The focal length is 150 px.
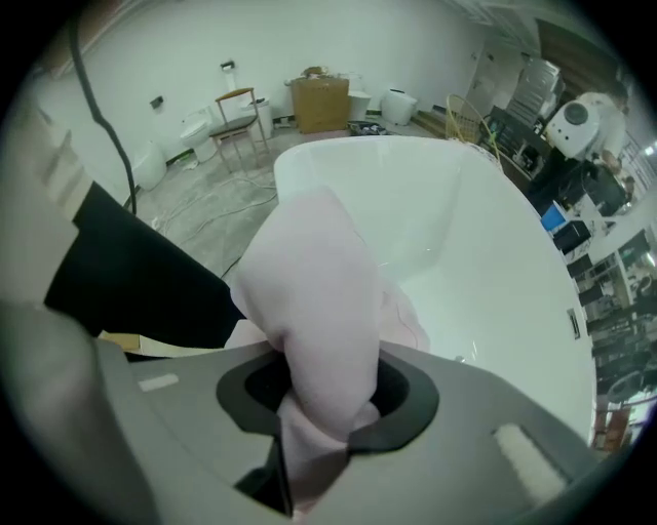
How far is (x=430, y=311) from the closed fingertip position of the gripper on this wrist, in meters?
0.602

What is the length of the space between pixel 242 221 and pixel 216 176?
868mm

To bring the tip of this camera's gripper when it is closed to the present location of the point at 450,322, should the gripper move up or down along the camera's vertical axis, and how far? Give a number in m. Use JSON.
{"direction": "down", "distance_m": 0.202}

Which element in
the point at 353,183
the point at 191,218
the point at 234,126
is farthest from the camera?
the point at 191,218

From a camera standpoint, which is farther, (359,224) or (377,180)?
(359,224)

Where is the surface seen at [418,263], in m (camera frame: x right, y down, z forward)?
(0.366, 0.019, 0.614)

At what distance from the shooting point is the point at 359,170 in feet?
1.164

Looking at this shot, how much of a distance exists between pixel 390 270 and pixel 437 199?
0.324m

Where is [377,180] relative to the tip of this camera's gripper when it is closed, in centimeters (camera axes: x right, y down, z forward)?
(12.7, -26.3, 27.8)

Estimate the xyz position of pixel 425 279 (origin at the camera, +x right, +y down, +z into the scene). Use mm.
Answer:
(388, 87, 590)

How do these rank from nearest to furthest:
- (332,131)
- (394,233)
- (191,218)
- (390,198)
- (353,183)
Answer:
(353,183)
(390,198)
(394,233)
(191,218)
(332,131)

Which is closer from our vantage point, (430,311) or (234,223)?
(430,311)

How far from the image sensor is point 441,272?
0.596 meters

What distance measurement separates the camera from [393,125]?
6.064 feet

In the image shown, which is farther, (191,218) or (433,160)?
(191,218)

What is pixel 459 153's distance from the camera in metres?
0.398

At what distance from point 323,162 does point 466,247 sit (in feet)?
1.937

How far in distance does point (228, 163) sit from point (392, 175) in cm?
184.4

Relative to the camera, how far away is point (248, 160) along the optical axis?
53.61 inches

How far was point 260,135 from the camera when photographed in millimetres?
1540

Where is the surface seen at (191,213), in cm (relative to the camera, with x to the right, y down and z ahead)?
(-123.9, -39.5, 105.4)

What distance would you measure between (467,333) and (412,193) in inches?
23.07

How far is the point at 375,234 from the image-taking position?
0.490m

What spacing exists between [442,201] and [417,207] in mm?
135

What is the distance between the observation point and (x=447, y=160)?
40.5 centimetres

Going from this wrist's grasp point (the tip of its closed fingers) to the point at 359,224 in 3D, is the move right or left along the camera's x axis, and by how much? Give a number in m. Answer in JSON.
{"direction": "right", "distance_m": 0.088}

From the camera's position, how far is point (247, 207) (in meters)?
1.046
